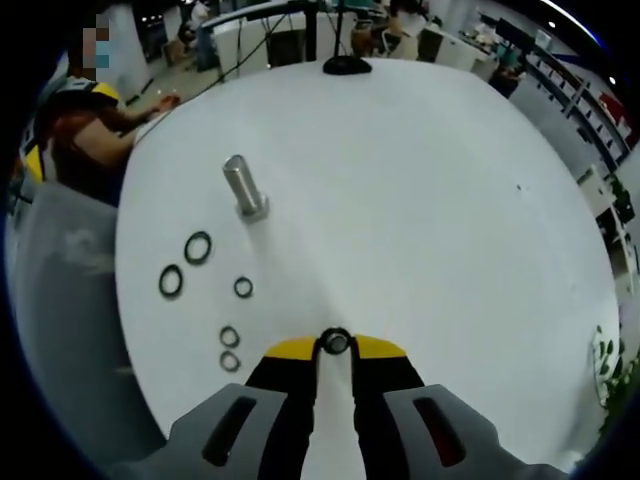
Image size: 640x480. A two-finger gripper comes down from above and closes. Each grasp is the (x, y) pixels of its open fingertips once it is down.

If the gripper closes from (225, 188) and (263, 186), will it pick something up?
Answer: Yes

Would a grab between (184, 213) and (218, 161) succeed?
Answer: No

